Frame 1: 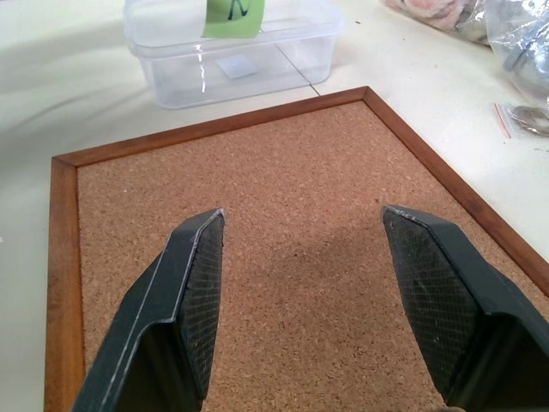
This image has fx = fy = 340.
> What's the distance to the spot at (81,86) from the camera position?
36.4 cm, roughly.
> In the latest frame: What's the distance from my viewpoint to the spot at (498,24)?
The spot at (498,24) sits about 38.2 cm away.
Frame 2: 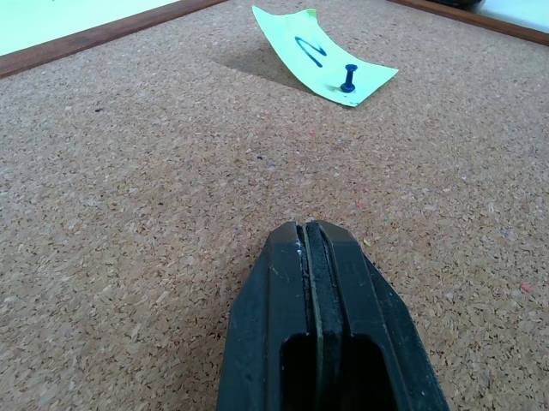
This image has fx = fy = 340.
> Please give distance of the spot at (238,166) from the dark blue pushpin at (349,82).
Around 8.3 cm.
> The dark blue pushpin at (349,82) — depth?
About 17.2 cm.
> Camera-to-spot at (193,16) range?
I'd estimate 22.7 cm.
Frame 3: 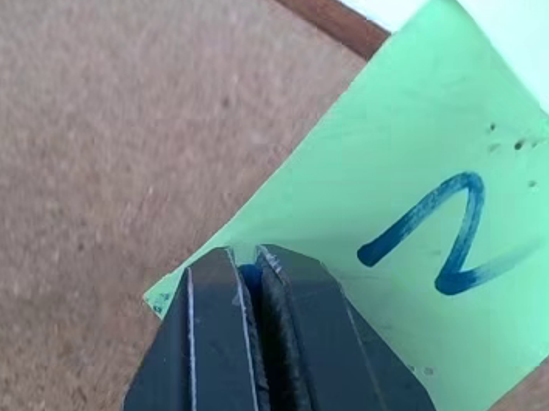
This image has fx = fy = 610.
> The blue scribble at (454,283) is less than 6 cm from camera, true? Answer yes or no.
no
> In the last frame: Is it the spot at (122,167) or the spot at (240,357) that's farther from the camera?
The spot at (122,167) lies farther out.
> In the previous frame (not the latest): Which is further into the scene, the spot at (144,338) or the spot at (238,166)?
My answer is the spot at (238,166).
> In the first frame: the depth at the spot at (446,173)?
26.7 cm from the camera.
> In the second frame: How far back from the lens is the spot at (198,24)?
About 21.9 cm from the camera.
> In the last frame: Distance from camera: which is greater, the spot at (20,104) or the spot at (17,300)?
The spot at (20,104) is further away.
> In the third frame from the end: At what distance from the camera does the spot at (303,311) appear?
19.1 cm, roughly.
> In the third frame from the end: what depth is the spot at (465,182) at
About 25.8 cm from the camera.
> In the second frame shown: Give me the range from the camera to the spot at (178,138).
The spot at (178,138) sits about 14.0 cm away.
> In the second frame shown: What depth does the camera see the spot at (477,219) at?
Its depth is about 12.0 cm.
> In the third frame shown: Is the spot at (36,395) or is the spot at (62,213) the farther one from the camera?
My answer is the spot at (62,213).
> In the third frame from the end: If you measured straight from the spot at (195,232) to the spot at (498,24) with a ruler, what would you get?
I'd say 46.8 cm.
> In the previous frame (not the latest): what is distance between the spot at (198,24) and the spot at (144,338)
roughly 20.8 cm
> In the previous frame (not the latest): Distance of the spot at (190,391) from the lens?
7.9 cm from the camera.
